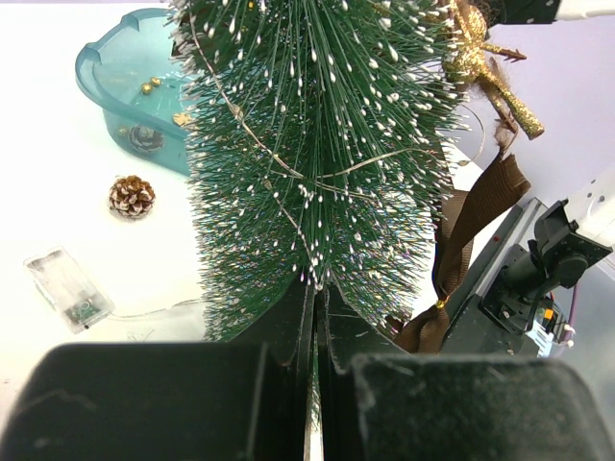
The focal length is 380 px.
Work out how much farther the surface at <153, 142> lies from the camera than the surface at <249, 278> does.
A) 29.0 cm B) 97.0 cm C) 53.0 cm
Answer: A
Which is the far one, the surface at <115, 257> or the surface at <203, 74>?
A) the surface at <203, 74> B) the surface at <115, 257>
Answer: B
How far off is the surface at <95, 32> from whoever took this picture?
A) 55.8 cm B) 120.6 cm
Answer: A
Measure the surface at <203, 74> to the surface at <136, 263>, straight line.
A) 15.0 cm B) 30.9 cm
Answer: B
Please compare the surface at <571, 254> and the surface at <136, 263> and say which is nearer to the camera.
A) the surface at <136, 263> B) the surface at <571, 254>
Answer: A
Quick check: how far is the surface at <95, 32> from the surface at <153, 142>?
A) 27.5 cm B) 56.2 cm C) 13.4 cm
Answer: A
